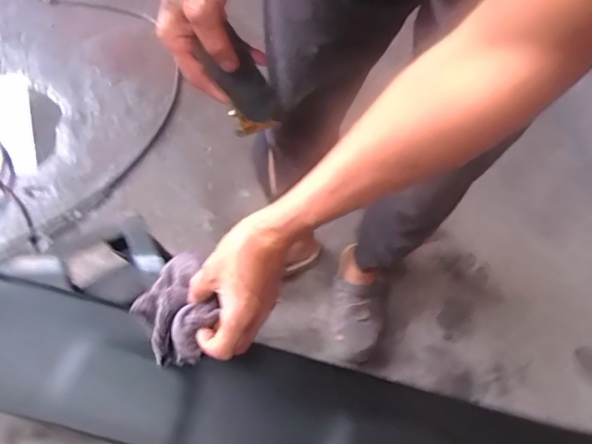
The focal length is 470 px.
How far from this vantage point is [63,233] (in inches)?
43.13

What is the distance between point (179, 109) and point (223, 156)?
0.207 meters

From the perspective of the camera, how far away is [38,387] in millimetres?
455

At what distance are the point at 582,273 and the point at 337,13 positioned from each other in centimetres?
101.5

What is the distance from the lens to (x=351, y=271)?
101.1cm

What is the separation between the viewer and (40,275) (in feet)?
1.799

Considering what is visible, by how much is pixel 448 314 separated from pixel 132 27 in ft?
3.933

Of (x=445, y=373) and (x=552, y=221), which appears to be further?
(x=552, y=221)

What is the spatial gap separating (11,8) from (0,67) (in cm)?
24.4

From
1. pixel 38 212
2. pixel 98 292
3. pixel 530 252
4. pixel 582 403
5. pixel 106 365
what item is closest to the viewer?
pixel 106 365

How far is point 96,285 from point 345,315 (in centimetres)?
56.2

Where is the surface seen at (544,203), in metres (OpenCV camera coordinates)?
(0.712, -0.052, 1.337)

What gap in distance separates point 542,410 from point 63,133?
1328 mm

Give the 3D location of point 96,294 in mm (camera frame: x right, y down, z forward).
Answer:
(-241, 88, 564)

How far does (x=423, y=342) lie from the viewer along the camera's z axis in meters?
1.026

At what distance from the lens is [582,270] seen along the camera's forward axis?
1211 millimetres

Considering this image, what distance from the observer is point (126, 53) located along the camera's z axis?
4.487 feet

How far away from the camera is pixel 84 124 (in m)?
1.265

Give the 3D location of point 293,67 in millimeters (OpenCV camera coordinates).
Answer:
(-4, -203, 612)

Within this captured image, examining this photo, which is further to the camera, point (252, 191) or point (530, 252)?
point (530, 252)

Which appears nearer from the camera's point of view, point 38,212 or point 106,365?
point 106,365

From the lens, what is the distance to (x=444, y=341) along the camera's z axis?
1.035m

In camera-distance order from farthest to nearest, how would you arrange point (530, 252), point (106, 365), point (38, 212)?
point (530, 252) > point (38, 212) > point (106, 365)
